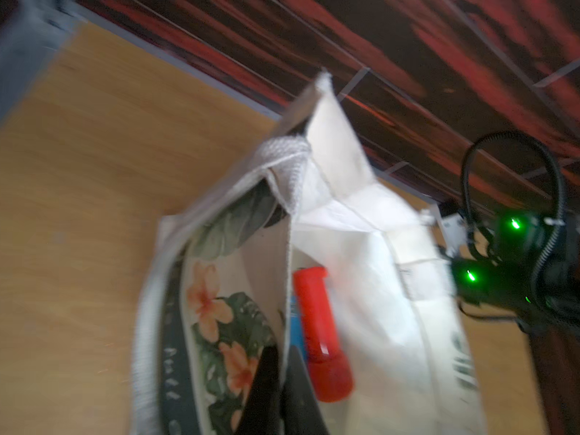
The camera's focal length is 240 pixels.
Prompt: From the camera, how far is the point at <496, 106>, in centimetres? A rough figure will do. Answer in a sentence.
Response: The depth of the point at <496, 106> is 43 cm.

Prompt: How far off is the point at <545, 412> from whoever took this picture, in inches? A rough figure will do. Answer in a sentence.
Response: The estimated depth of the point at <545, 412> from the camera is 25 in.

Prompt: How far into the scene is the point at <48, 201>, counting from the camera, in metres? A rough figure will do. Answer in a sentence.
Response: The depth of the point at <48, 201> is 0.26 m.

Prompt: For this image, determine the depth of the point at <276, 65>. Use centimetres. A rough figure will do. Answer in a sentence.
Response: The estimated depth of the point at <276, 65> from the camera is 40 cm.

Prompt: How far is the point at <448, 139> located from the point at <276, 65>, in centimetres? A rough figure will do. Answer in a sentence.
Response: The point at <276, 65> lies at a distance from the point at <448, 139> of about 36 cm.

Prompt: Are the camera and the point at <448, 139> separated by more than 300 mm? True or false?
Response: True.

